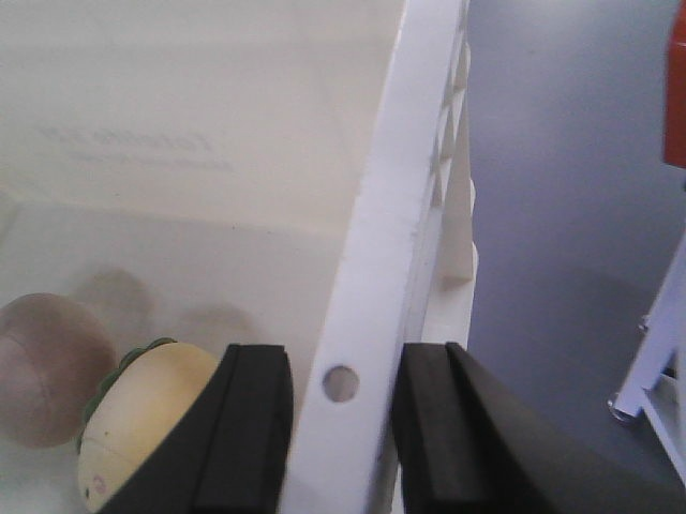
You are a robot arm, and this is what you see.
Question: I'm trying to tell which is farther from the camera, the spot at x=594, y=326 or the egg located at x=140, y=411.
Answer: the spot at x=594, y=326

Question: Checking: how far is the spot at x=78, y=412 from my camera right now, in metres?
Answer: 0.290 metres

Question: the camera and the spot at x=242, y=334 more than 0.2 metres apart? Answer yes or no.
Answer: yes

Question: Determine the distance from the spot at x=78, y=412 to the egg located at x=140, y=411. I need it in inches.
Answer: 3.1 inches

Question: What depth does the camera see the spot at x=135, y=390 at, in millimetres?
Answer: 242 millimetres

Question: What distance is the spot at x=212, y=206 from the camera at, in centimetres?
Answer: 37.4 centimetres

